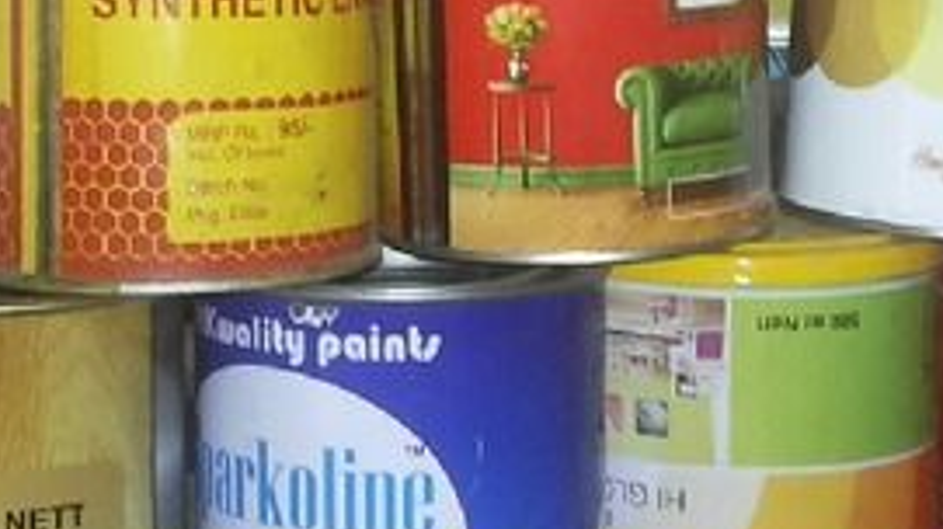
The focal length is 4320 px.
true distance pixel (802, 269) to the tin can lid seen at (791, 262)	0.3 cm.
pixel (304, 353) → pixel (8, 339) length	6.3 cm.
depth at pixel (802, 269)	94.8 cm.
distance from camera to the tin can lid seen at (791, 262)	94.8 cm.
